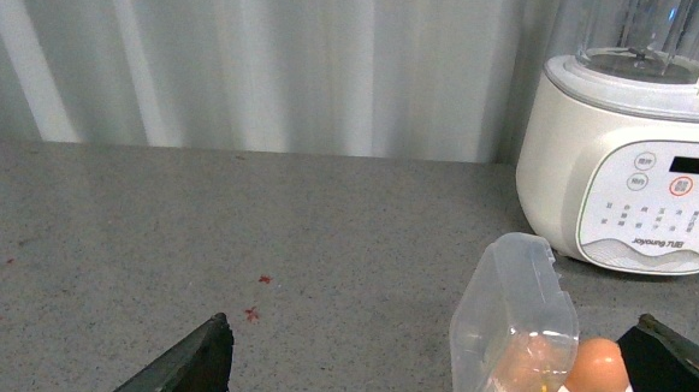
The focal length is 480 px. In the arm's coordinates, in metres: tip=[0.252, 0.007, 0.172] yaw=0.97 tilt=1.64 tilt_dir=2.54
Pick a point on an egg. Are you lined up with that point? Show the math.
Egg: pixel (605, 385)
Spot straight below the gripper: below the picture
Gap right in the picture ≈ 0.132 m
Gap up in the picture ≈ 0.139 m
Picture right, in the arm's axes = (cos(yaw), sin(yaw)) = (cos(0.97), sin(0.97)) = (0.565, 0.825)
Picture up, in the arm's axes = (-sin(yaw), cos(yaw)) = (-0.825, 0.565)
Move = gap right · picture right + gap up · picture up = 0.132 · (0.565, 0.825) + 0.139 · (-0.825, 0.565) = (-0.040, 0.187) m
Target = tip + move = (0.252, 0.007) + (-0.040, 0.187) = (0.212, 0.194) m
Distance to move = √((-0.040)² + 0.187²) = 0.191 m
Lined up (within 0.02 m)? 0.191 ≥ 0.02, so no
